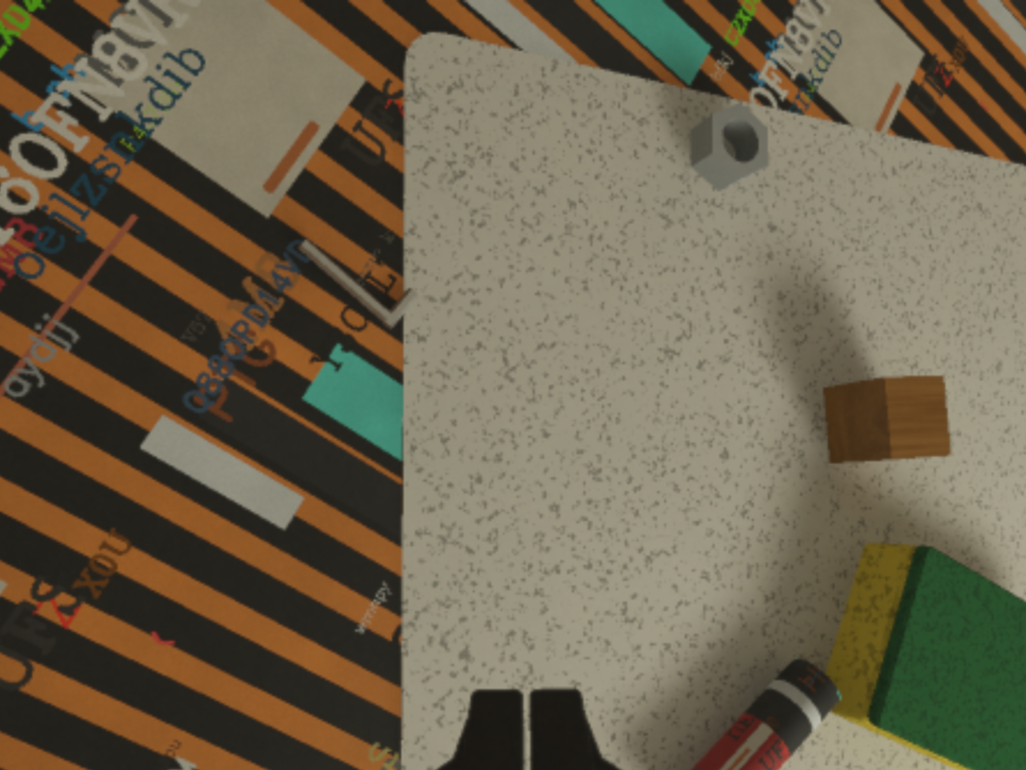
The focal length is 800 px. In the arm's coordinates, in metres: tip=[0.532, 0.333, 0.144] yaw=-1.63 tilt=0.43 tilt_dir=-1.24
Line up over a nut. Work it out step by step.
Nut: at (738, 137)
Where the gripper would land: (385, 651)
Gap right in the image ≈ 0.138 m
Gap up in the image ≈ 0.185 m
Image right, in the arm's axes = (cos(yaw), sin(yaw)) = (cos(-1.63), sin(-1.63)) = (-0.059, -0.998)
Image up, in the arm's axes = (-sin(yaw), cos(yaw)) = (0.998, -0.059)
Move = gap right × image right + gap up × image up = 0.138 × (-0.059, -0.998) + 0.185 × (0.998, -0.059) = (0.176, -0.149) m
Goal = tip + move = (0.532, 0.333) + (0.176, -0.149) = (0.708, 0.184) m
Length of the move = √(0.176² + (-0.149)²) = 0.231 m
Lined up before the move (within 0.02 m)? 0.231 ≥ 0.02, so no
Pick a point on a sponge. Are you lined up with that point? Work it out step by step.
Sponge: at (962, 672)
Where the gripper would land: (385, 651)
Gap right in the image ≈ 0.212 m
Gap up in the image ≈ -0.020 m
Image right, in the arm's axes = (cos(yaw), sin(yaw)) = (cos(-1.63), sin(-1.63)) = (-0.059, -0.998)
Image up, in the arm's axes = (-sin(yaw), cos(yaw)) = (0.998, -0.059)
Move = gap right × image right + gap up × image up = 0.212 × (-0.059, -0.998) + (-0.020) × (0.998, -0.059) = (-0.032, -0.210) m
Goal = tip + move = (0.532, 0.333) + (-0.032, -0.210) = (0.500, 0.123) m
Length of the move = √((-0.032)² + (-0.210)²) = 0.212 m
Lined up (within 0.02 m)? 0.212 ≥ 0.02, so no
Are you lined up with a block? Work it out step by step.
Block: at (886, 418)
Where the gripper would land: (385, 651)
Gap right in the image ≈ 0.181 m
Gap up in the image ≈ 0.075 m
Image right, in the arm's axes = (cos(yaw), sin(yaw)) = (cos(-1.63), sin(-1.63)) = (-0.059, -0.998)
Image up, in the arm's axes = (-sin(yaw), cos(yaw)) = (0.998, -0.059)
Move = gap right × image right + gap up × image up = 0.181 × (-0.059, -0.998) + 0.075 × (0.998, -0.059) = (0.064, -0.185) m
Goal = tip + move = (0.532, 0.333) + (0.064, -0.185) = (0.596, 0.148) m
Length of the move = √(0.064² + (-0.185)²) = 0.196 m
Lined up (within 0.02 m)? 0.196 ≥ 0.02, so no
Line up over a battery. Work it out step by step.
Battery: at (757, 745)
Where the gripper would land: (385, 651)
Gap right in the image ≈ 0.126 m
Gap up in the image ≈ -0.040 m
Image right, in the arm's axes = (cos(yaw), sin(yaw)) = (cos(-1.63), sin(-1.63)) = (-0.059, -0.998)
Image up, in the arm's axes = (-sin(yaw), cos(yaw)) = (0.998, -0.059)
Move = gap right × image right + gap up × image up = 0.126 × (-0.059, -0.998) + (-0.040) × (0.998, -0.059) = (-0.047, -0.123) m
Goal = tip + move = (0.532, 0.333) + (-0.047, -0.123) = (0.485, 0.210) m
Length of the move = √((-0.047)² + (-0.123)²) = 0.132 m
Lined up before the move (within 0.02 m)? 0.132 ≥ 0.02, so no
